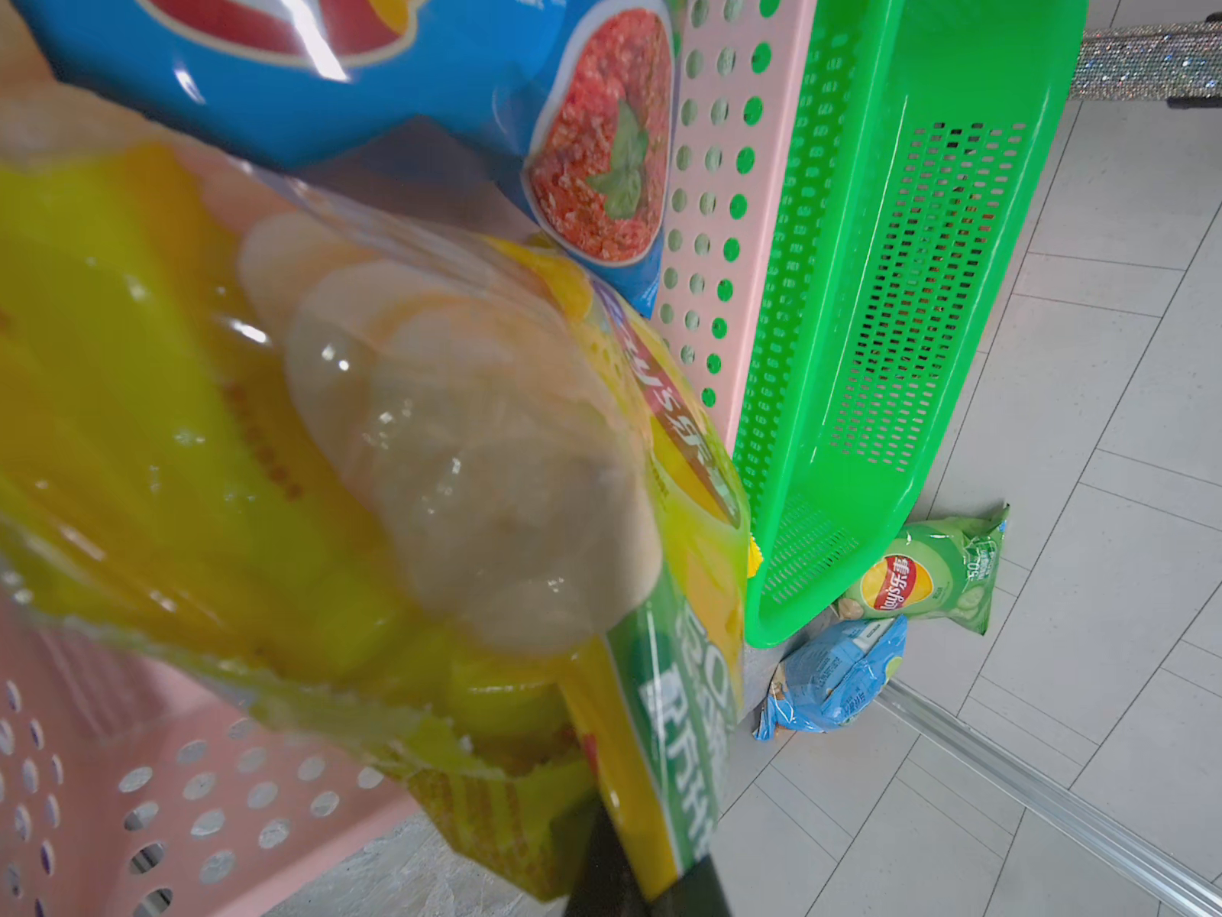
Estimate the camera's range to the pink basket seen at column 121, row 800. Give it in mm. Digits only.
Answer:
178
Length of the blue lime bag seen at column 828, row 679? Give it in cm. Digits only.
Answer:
23.9
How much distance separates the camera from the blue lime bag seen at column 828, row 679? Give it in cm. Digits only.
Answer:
61.3
